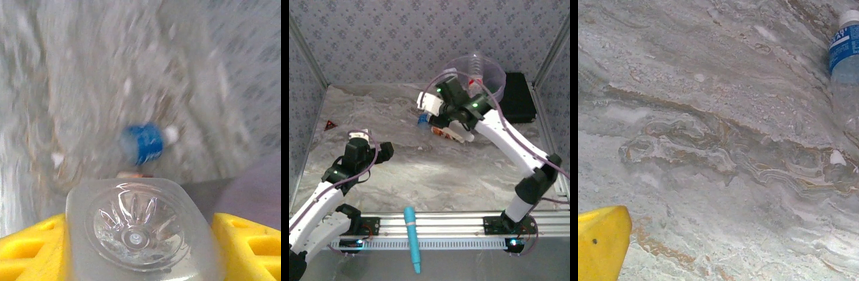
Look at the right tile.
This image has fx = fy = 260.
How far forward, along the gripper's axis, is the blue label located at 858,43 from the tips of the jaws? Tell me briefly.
Around 247 millimetres forward.

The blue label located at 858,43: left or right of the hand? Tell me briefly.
Right, that's it.

